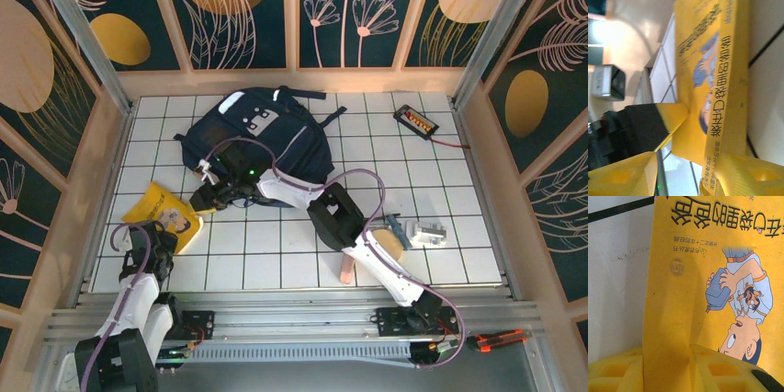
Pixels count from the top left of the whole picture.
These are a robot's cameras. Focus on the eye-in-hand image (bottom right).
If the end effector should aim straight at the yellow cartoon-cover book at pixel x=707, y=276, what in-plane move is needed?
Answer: Shift 2.2 centimeters right and 4.0 centimeters up.
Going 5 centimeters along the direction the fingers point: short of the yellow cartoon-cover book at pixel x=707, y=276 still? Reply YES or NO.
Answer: NO
